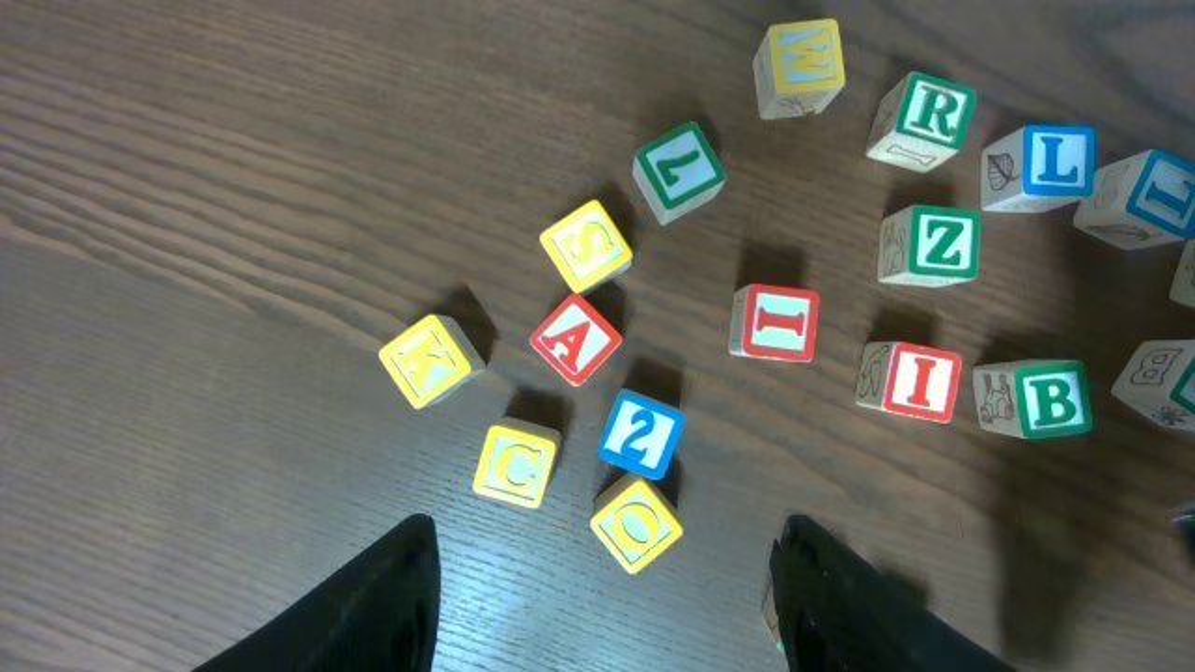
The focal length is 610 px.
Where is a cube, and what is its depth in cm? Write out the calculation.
Pixel: (574, 336)
Edges: (550, 365), (600, 315)
Span in the image = √((600 − 550)² + (365 − 315)²) = 71 px
Real span ≈ 3.0 cm
Distance = focal length × real span ÷ span in the image = 610 × 3.0 ÷ 71 = 25.8 cm
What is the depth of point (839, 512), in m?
0.282
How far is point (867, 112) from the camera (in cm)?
28.6
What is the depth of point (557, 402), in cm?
28.6
